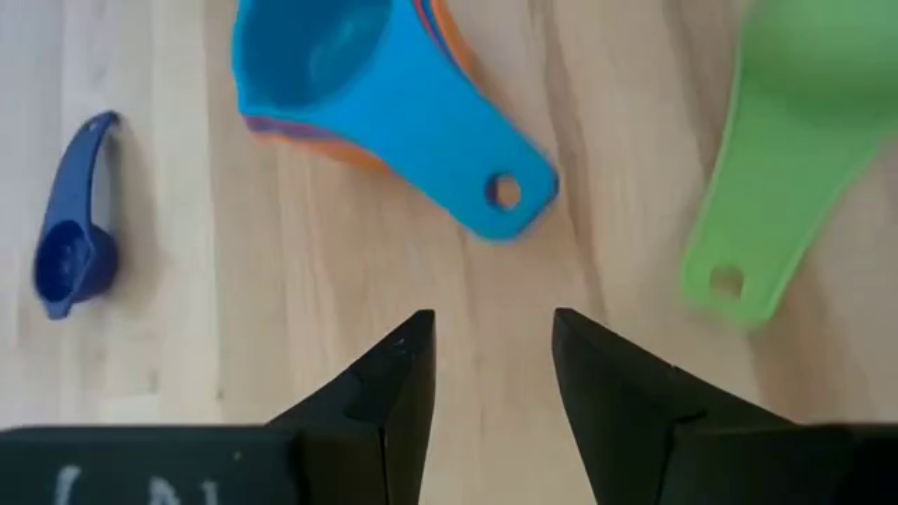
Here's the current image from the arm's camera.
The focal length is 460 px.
**Question:** Starting a slow downward pan at the top of the picture, which would a viewer see before the other: the blue handle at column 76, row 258 or the blue measuring cup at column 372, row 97?
a. the blue measuring cup
b. the blue handle
**Answer:** a

**Question:** Sorting the image centre and the blue handle by x descending, which comes first, the object or the centre?
a. the object
b. the centre
**Answer:** b

**Question:** If a cursor that belongs on the blue handle sat on the blue measuring cup instead, which way would it be off, right or left?
a. right
b. left
**Answer:** a

**Question:** Suppose both were swapped for identical balls at the same spots. Which ball would appear tinier, the blue measuring cup or the blue handle?
a. the blue handle
b. the blue measuring cup
**Answer:** a

**Question:** Turn the image a quarter turn counterclockwise. Which of the blue handle or the blue measuring cup would then be further left?
a. the blue measuring cup
b. the blue handle
**Answer:** a

